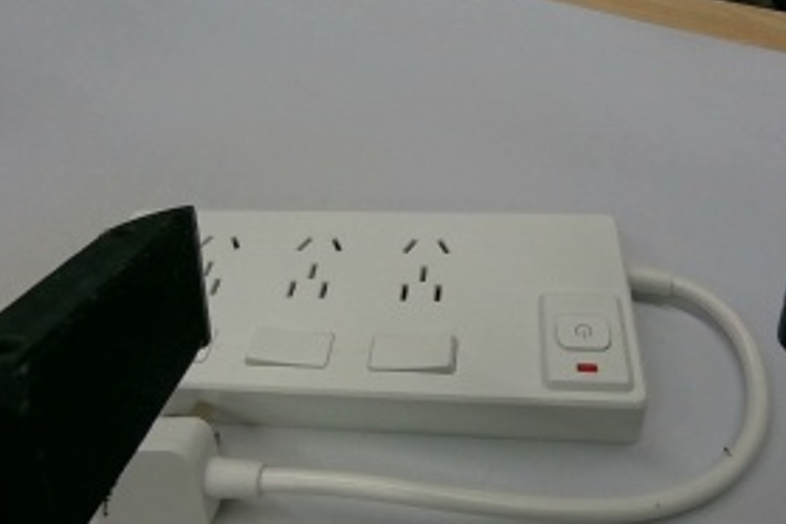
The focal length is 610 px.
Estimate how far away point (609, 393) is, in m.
0.194
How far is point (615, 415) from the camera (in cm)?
19.4
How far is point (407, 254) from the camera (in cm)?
24.3
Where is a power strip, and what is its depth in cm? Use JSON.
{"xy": [409, 322], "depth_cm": 21.9}
